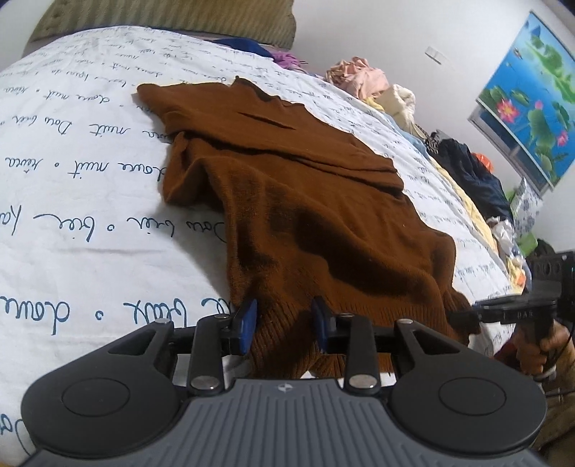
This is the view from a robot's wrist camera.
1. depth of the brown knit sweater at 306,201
0.184 m
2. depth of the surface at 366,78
1.070 m
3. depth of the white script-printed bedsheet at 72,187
0.153 m
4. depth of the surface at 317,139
0.408 m
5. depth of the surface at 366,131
0.630 m
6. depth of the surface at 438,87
1.746 m
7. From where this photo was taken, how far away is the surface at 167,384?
0.055 m
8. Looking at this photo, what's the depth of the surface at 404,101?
1.019 m
